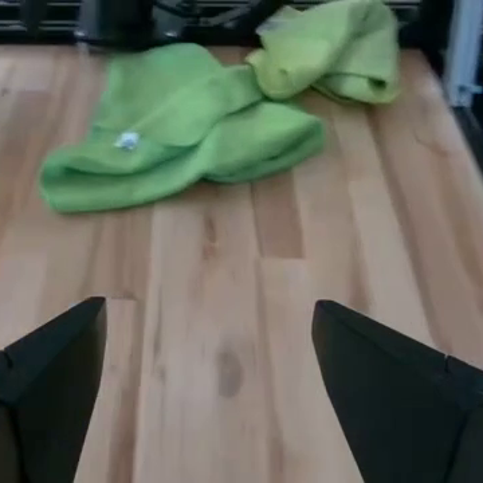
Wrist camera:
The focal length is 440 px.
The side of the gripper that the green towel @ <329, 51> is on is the right.
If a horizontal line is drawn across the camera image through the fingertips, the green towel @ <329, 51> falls above it.
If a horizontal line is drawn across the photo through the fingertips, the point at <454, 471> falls below it.
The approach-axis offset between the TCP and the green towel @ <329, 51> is 394 mm.
